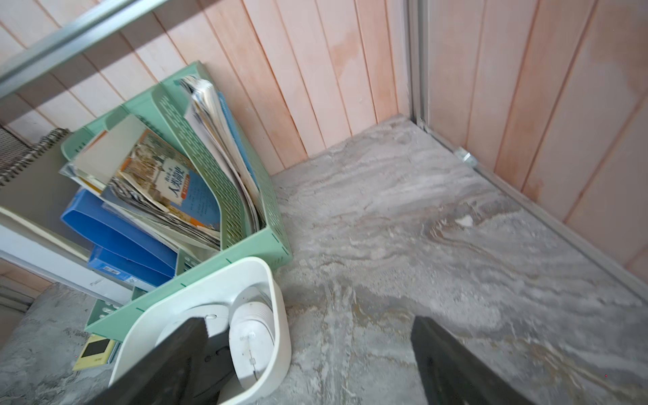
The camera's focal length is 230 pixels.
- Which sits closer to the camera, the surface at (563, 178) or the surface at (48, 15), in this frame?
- the surface at (563, 178)
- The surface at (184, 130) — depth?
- 39.0 cm
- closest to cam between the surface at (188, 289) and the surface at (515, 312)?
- the surface at (515, 312)
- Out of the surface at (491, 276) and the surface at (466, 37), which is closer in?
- the surface at (491, 276)
